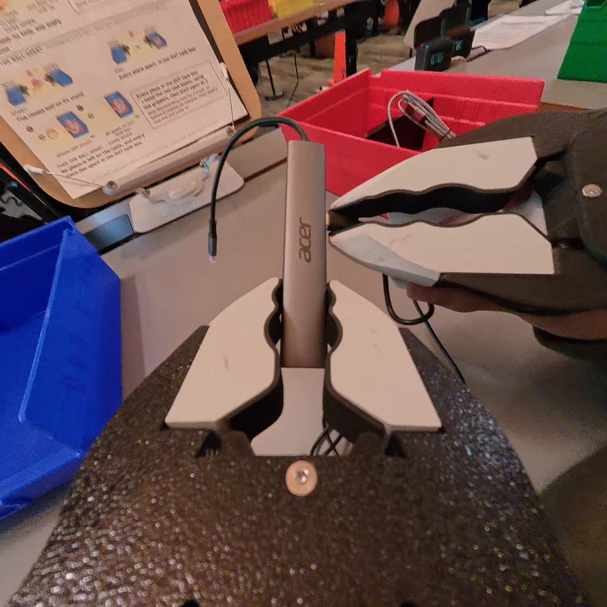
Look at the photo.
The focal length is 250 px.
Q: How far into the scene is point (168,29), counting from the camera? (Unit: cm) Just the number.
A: 35
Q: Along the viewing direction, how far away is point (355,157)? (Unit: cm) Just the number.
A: 33
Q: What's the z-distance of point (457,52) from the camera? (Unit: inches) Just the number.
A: 25
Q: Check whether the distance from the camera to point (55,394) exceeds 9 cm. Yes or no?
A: Yes
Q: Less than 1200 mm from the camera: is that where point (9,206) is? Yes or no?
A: No
